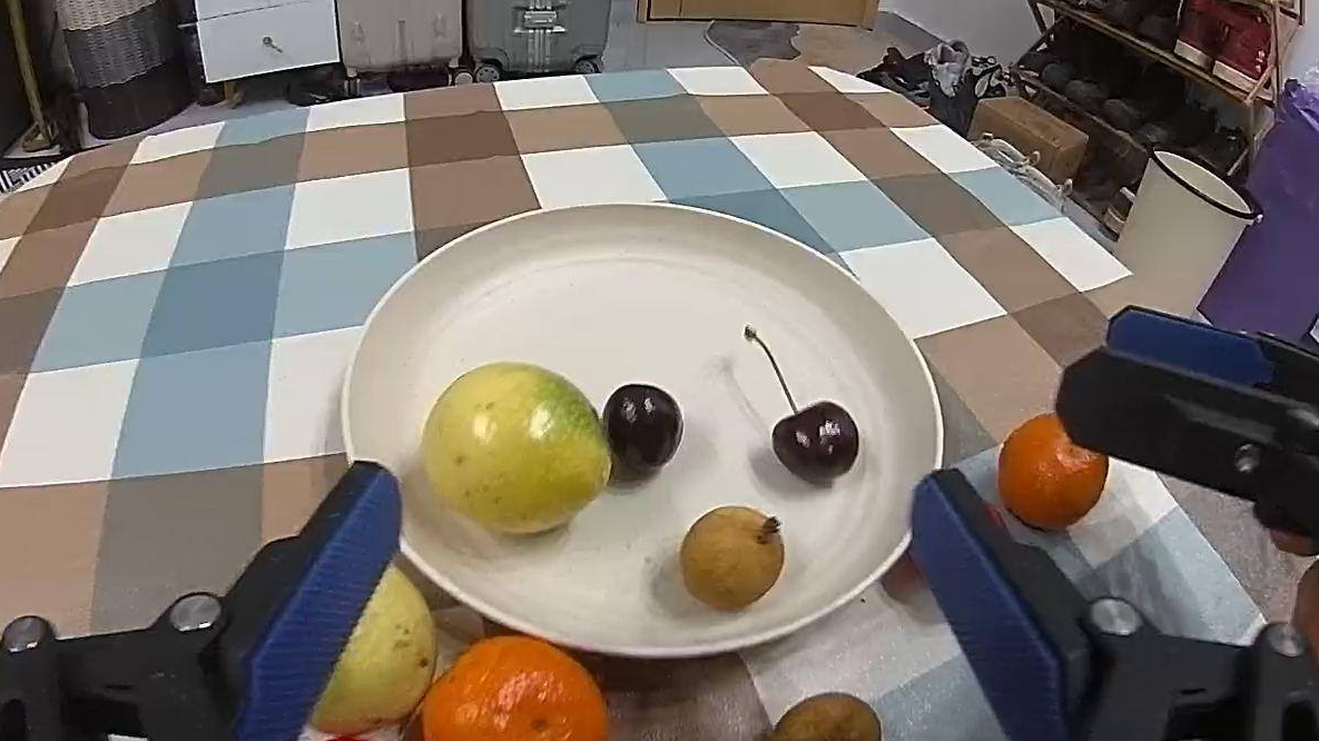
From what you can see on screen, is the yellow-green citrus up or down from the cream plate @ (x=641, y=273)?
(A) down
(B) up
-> A
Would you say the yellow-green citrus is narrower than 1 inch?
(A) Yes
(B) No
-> B
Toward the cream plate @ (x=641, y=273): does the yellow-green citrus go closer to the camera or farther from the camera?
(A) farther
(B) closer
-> A
